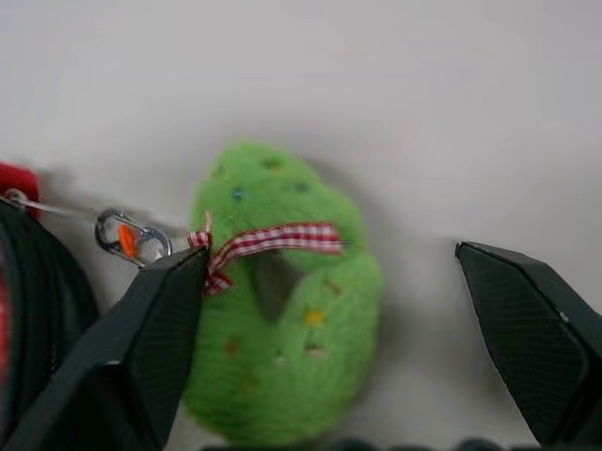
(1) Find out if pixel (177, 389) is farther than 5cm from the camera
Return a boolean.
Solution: True
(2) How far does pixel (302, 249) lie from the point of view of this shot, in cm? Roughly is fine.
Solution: Approximately 9cm.
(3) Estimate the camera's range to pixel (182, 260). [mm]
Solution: Approximately 80mm.
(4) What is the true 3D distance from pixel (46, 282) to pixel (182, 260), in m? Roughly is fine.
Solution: Approximately 0.05m.
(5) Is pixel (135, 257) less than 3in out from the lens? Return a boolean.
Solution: False
